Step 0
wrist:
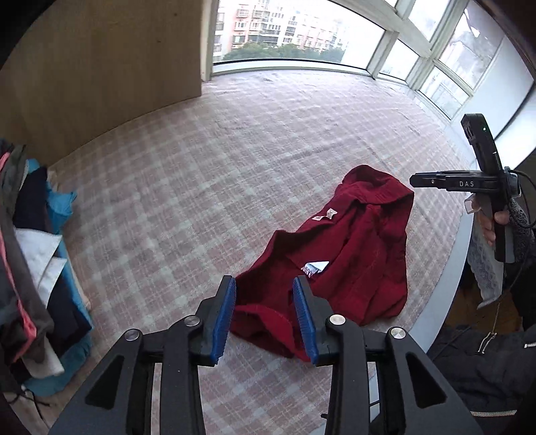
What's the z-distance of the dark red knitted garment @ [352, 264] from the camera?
22.0 cm

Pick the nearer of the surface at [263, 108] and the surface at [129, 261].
The surface at [129, 261]

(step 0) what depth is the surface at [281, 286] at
21.3 cm

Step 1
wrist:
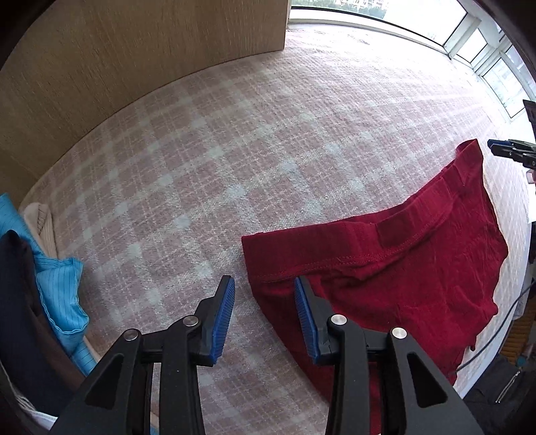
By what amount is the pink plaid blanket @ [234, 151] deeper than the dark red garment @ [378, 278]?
3.2 cm

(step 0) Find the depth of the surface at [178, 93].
33.9 cm

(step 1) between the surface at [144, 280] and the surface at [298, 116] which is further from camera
The surface at [298, 116]

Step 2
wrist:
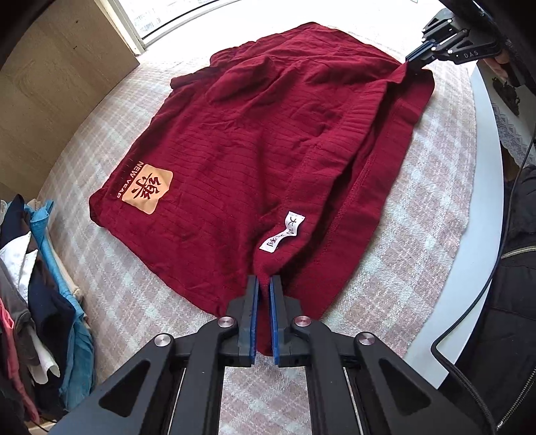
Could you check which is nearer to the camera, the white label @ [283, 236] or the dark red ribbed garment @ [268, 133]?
The white label

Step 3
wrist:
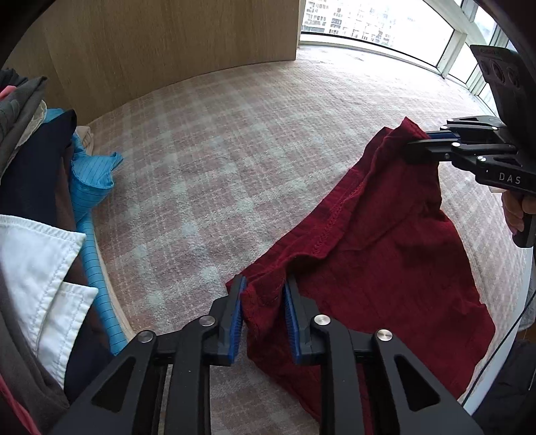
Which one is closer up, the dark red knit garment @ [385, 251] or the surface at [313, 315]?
The surface at [313, 315]

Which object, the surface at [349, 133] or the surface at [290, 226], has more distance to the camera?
The surface at [349, 133]

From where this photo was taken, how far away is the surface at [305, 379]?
9.6 cm

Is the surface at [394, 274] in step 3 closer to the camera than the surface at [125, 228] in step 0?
Yes

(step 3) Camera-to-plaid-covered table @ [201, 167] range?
15.6 cm

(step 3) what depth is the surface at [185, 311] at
11.6 cm

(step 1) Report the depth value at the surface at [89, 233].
16.1 cm

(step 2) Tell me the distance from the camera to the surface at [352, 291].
13.4 cm

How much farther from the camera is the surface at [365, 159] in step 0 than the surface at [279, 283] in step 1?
21.3 cm

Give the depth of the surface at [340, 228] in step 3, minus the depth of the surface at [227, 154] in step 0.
-17.1 cm

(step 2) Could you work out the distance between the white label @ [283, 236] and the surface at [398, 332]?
11.8 cm

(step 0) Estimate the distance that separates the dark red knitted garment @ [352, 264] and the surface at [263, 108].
34.5 cm

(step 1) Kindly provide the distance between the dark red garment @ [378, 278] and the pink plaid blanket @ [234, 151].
16.7 cm

